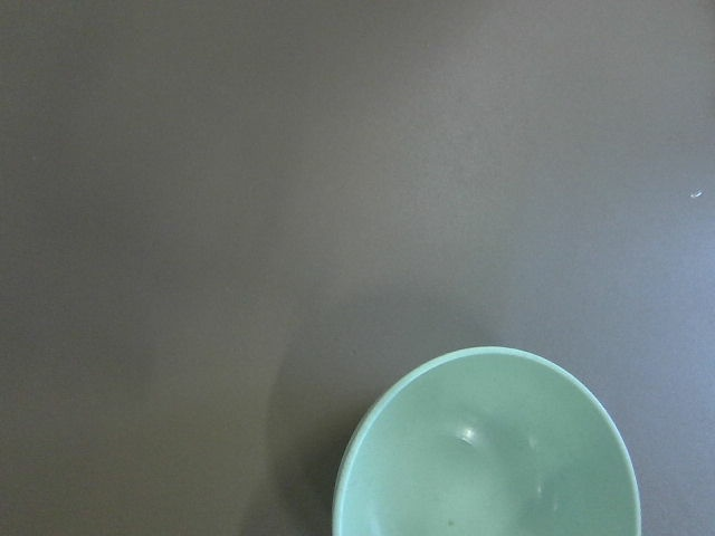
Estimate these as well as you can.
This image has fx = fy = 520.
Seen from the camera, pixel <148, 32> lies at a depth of 10 in.
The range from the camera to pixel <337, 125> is 11 in.
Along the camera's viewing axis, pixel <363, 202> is 11 in out.
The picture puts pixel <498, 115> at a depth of 12 in.
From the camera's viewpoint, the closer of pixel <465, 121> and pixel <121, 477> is pixel <121, 477>.
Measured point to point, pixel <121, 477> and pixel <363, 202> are 7 in apart.
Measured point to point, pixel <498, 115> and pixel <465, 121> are 1 in apart.
